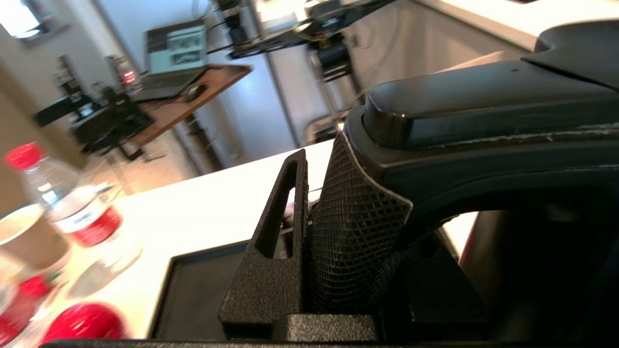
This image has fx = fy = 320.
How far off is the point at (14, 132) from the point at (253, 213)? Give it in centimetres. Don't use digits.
Two hundred fifty-nine centimetres.

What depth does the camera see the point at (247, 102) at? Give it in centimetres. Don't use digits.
One hundred seventy-seven centimetres.

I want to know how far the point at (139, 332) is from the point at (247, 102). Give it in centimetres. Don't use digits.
One hundred fifty-three centimetres.

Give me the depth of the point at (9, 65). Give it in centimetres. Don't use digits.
Two hundred thirty-two centimetres.

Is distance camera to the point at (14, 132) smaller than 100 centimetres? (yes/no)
No.

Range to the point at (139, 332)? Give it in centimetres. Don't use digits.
Thirty-eight centimetres.

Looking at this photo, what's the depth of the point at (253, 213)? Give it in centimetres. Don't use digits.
Forty-nine centimetres.

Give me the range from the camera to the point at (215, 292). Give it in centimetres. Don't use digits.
Thirty-nine centimetres.

